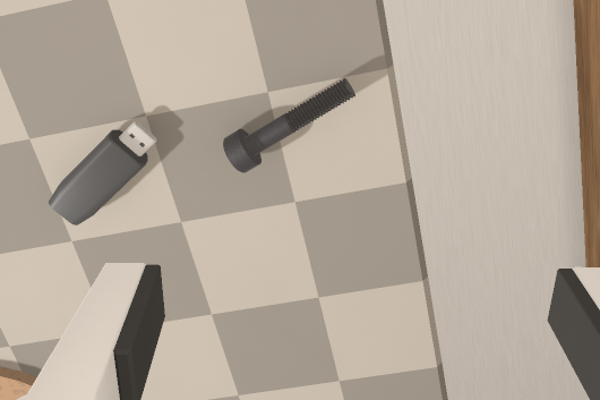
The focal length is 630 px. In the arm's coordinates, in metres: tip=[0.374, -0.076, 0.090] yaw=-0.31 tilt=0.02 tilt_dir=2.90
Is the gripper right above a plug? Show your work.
Plug: at (102, 173)
Going straight down, the gripper lands at: (338, 111)
Error right in the image ≈ -0.066 m
Error up in the image ≈ -0.017 m
Image right, in the arm's axes = (cos(yaw), sin(yaw)) = (cos(-0.31), sin(-0.31)) = (0.952, -0.305)
Image up, in the arm's axes = (-sin(yaw), cos(yaw)) = (0.305, 0.952)
Move = error right × image right + error up × image up = -0.066 × (0.952, -0.305) + (-0.017) × (0.305, 0.952) = (-0.068, 0.004) m
Target = tip + move = (0.374, -0.076) + (-0.068, 0.004) = (0.306, -0.072) m
Distance to move = √((-0.068)² + 0.004²) = 0.068 m
Lined up (within 0.02 m)? 0.068 ≥ 0.02, so no
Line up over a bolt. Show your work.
Bolt: at (282, 126)
Going straight down, the gripper lands at: (338, 111)
Error right in the image ≈ -0.015 m
Error up in the image ≈ -0.002 m
Image right, in the arm's axes = (cos(yaw), sin(yaw)) = (cos(-0.31), sin(-0.31)) = (0.952, -0.305)
Image up, in the arm's axes = (-sin(yaw), cos(yaw)) = (0.305, 0.952)
Move = error right × image right + error up × image up = -0.015 × (0.952, -0.305) + (-0.002) × (0.305, 0.952) = (-0.015, 0.003) m
Target = tip + move = (0.374, -0.076) + (-0.015, 0.003) = (0.359, -0.073) m
Distance to move = √((-0.015)² + 0.003²) = 0.015 m
Lined up before the move (within 0.02 m)? 0.015 < 0.02, so yes
